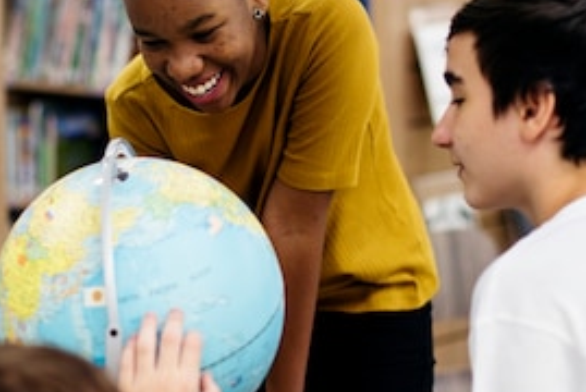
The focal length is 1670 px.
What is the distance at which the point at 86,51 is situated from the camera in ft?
22.0

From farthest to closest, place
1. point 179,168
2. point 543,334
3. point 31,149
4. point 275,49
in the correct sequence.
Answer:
point 31,149 → point 275,49 → point 179,168 → point 543,334

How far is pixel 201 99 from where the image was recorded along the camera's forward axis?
2.45 metres

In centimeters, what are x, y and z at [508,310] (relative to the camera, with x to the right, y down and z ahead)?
(23, 12, 182)

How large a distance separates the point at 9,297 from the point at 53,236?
10cm

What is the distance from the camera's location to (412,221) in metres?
2.83

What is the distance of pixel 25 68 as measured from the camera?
6.97 m

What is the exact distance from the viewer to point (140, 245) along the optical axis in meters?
2.02

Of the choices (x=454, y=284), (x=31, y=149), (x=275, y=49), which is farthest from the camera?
(x=31, y=149)

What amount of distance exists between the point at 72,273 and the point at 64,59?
485cm

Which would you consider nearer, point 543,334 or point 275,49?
point 543,334

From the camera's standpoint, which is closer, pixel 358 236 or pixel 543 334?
pixel 543 334

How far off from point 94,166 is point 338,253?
661mm

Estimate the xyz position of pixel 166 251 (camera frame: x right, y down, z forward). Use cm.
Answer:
(-15, 7, 203)

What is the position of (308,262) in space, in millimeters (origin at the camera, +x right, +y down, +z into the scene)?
(22, 98, 2499)

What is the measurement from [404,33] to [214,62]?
3124 mm

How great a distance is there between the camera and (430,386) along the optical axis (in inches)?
116

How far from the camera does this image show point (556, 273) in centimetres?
182

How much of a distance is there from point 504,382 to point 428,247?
1.10 meters

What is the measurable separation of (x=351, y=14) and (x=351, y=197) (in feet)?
1.04

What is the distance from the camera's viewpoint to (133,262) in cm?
201

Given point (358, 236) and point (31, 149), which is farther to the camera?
point (31, 149)

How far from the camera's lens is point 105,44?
662cm
